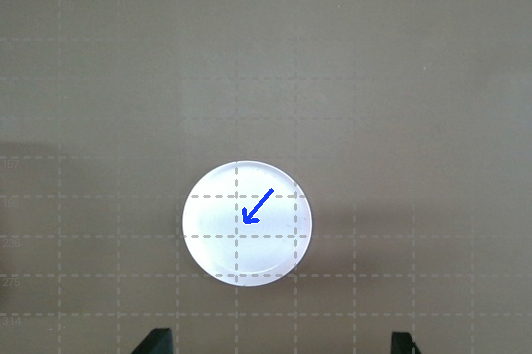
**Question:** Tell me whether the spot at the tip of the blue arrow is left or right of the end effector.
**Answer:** It's left for the spot at the tip of the blue arrow.

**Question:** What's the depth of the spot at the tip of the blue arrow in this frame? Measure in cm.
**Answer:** Maybe 55.4 cm.

